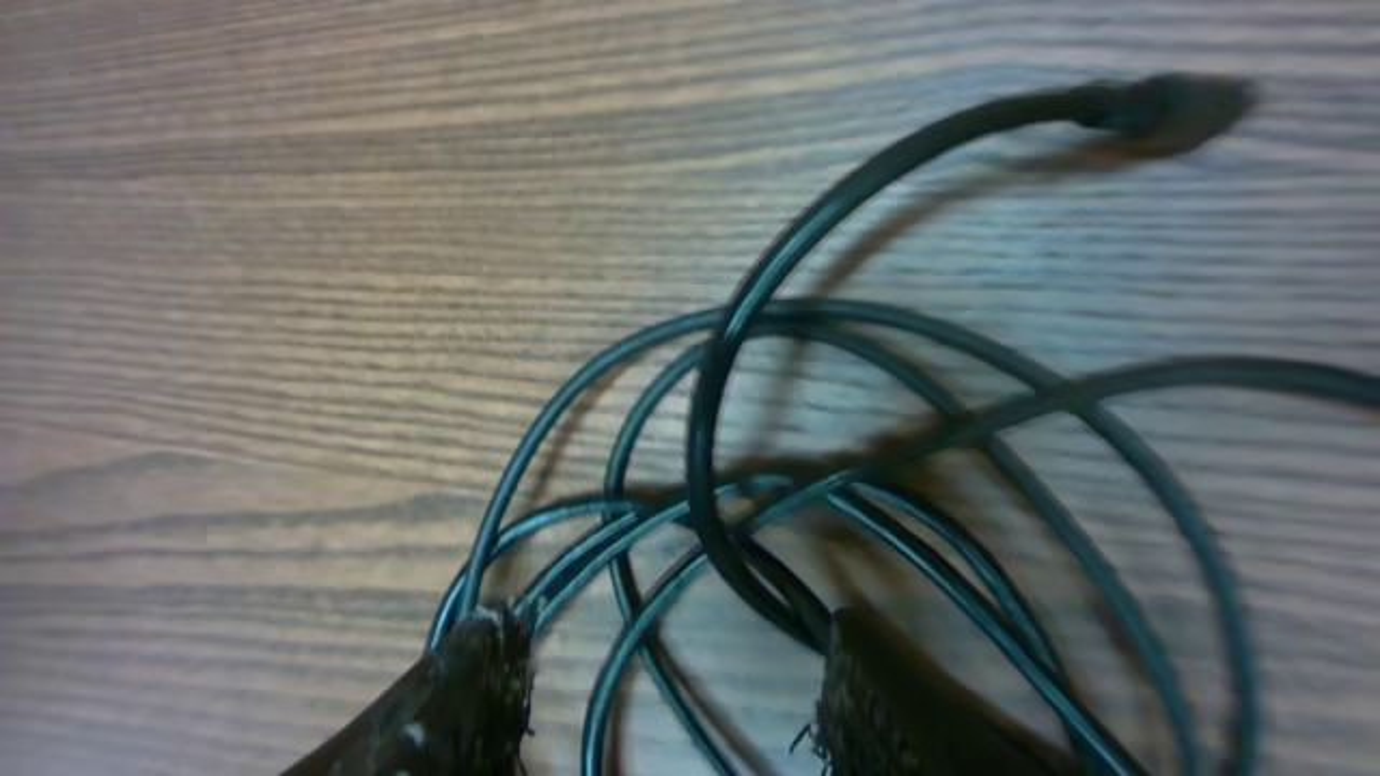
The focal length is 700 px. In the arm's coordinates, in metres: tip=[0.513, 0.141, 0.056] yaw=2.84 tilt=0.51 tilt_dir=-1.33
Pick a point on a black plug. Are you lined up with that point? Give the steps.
Black plug: pixel (1176, 108)
Going straight down, the gripper lands at: (759, 549)
Gap right in the picture: about 0.079 m
Gap up in the picture: about 0.087 m
Picture right, in the arm's axes = (cos(yaw), sin(yaw)) = (cos(2.84), sin(2.84)) = (-0.955, 0.297)
Picture up, in the arm's axes = (-sin(yaw), cos(yaw)) = (-0.297, -0.955)
Move = gap right * picture right + gap up * picture up = 0.079 * (-0.955, 0.297) + 0.087 * (-0.297, -0.955) = (-0.101, -0.060) m
Goal = tip + move = (0.513, 0.141) + (-0.101, -0.060) = (0.412, 0.081) m
Length of the move = sqrt((-0.101)^2 + (-0.060)^2) = 0.117 m
Lined up (within 0.02 m)? 0.117 >= 0.02, so no
